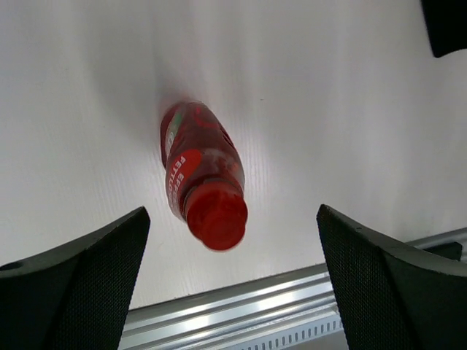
Question: How much space is there between your fingertips and the red bottle (centimetres)?
Answer: 2.8 centimeters

